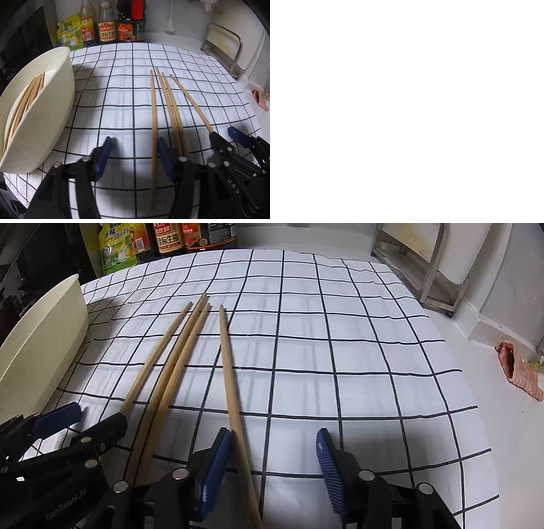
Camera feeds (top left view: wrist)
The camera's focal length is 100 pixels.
distance between the spot at [214, 159] and the checked cloth @ [118, 94] ... 18.5 centimeters
estimated depth of the checked cloth @ [118, 94] ... 16.9 centimeters
lens-to-spot at [214, 159] distance ... 10.5 centimeters
camera-to-spot at [164, 131] distance ... 13.3 centimeters
